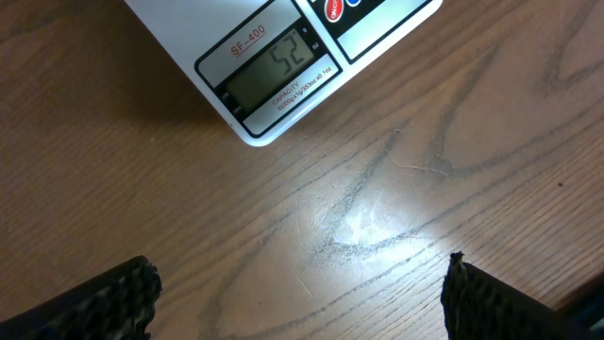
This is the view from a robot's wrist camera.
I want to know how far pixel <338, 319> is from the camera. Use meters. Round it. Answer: 0.23 m.
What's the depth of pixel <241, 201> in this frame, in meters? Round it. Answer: 0.21 m.
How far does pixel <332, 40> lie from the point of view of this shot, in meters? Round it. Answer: 0.18 m.
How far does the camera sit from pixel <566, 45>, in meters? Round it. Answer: 0.21 m.
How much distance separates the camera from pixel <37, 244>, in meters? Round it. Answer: 0.21 m.
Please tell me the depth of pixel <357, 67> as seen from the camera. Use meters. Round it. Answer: 0.19 m.
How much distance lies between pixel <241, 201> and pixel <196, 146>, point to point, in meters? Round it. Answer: 0.05 m.
